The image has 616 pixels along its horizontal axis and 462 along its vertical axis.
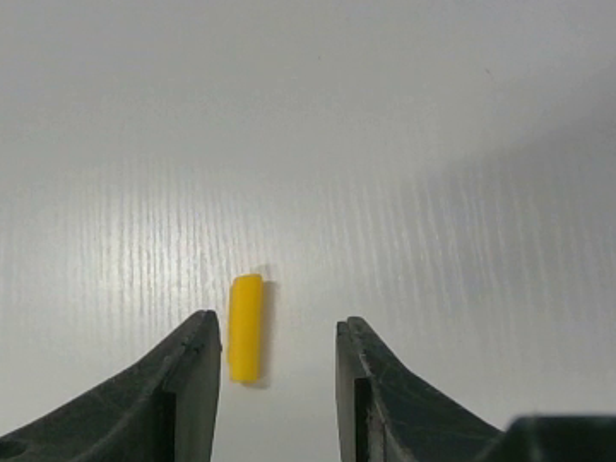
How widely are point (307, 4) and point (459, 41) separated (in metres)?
0.069

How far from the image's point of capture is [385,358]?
0.373 feet

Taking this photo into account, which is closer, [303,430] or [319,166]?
[303,430]

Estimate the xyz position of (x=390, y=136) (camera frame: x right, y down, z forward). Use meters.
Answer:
(0.033, -0.037, 0.265)

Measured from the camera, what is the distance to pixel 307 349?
257 millimetres

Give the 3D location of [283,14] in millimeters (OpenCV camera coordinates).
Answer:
(-11, -94, 293)

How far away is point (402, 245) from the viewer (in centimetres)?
25.4

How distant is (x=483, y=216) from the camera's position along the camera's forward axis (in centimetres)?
24.7

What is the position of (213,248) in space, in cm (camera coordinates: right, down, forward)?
(-3.9, 0.8, 27.9)

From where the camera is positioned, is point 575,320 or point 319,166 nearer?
point 575,320

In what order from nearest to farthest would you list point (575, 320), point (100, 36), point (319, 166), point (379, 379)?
1. point (379, 379)
2. point (575, 320)
3. point (319, 166)
4. point (100, 36)

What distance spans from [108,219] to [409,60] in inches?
5.76

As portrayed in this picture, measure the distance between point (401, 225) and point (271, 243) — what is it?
0.053 meters

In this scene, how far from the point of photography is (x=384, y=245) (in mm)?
256

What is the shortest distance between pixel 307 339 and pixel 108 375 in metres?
0.089

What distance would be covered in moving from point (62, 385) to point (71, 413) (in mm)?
215

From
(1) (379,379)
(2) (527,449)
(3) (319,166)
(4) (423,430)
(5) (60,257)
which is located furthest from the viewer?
(5) (60,257)

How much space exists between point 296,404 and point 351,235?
68mm

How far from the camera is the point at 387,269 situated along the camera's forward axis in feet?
0.832

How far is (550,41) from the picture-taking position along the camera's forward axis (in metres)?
0.254

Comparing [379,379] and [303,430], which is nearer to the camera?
[379,379]

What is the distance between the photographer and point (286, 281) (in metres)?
0.265

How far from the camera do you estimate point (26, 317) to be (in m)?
0.301
